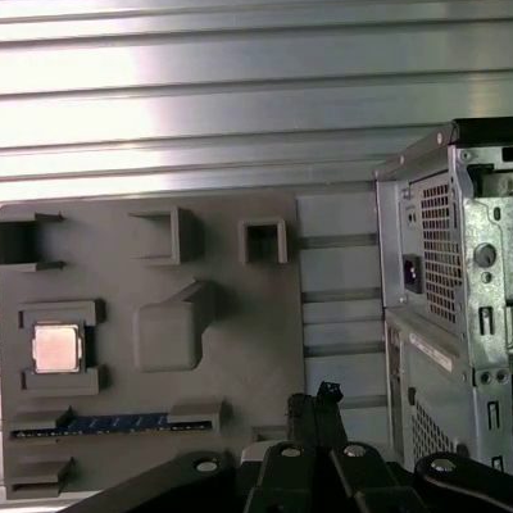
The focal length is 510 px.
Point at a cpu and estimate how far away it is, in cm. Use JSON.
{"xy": [55, 346], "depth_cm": 35.2}
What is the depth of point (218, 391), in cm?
36.7
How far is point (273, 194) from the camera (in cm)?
37.5
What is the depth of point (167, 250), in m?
0.369
